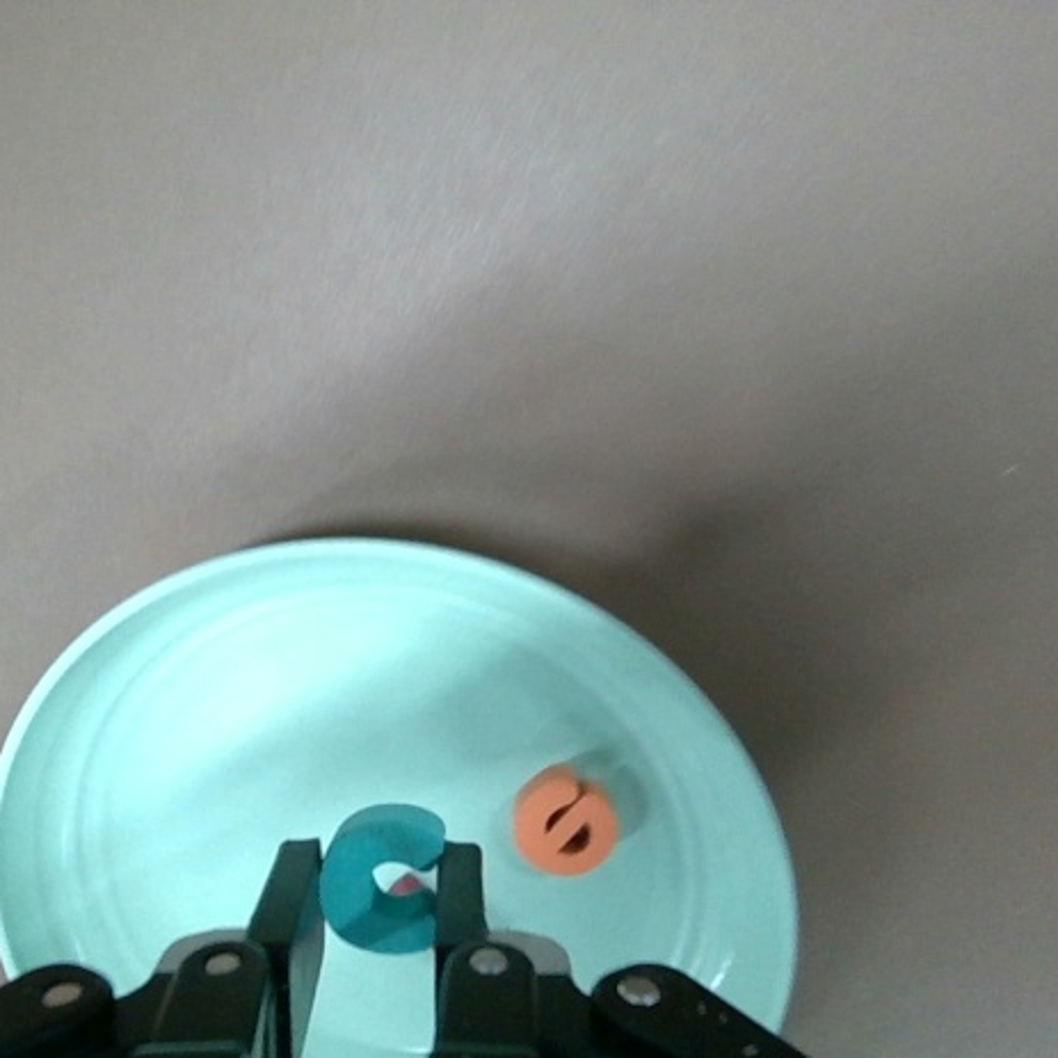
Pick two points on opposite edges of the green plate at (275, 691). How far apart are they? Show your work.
True size ≈ 17.5 cm
Opposite edges: (3, 753), (767, 793)
Apparent size = √((767 − 3)² + (793 − 753)²) = 765 px
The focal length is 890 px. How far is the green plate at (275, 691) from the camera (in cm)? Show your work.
Distance from the camera = focal length × true size ÷ apparent size = 890 × 17.5 ÷ 765 = 20.4 cm
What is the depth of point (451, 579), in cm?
19.1
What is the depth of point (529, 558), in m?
0.211
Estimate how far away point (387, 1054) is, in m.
0.244
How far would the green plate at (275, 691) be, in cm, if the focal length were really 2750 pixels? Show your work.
Distance from the camera = focal length × true size ÷ apparent size = 2750 × 17.5 ÷ 765 = 62.9 cm
